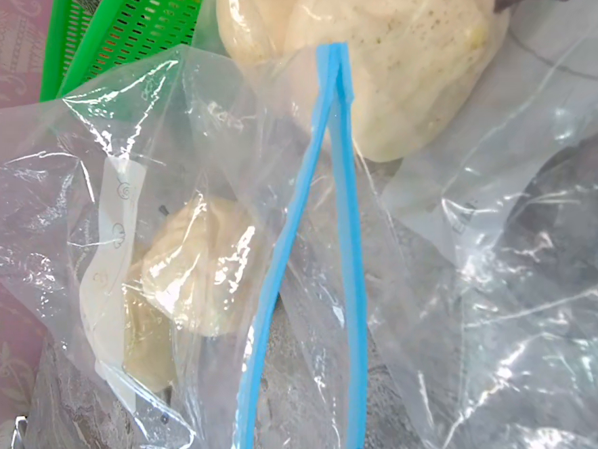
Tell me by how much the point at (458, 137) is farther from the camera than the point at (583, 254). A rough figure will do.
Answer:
by 42 mm
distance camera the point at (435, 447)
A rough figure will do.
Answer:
Somewhere near 175 mm.
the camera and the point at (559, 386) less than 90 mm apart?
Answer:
no
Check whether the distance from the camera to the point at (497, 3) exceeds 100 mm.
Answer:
yes
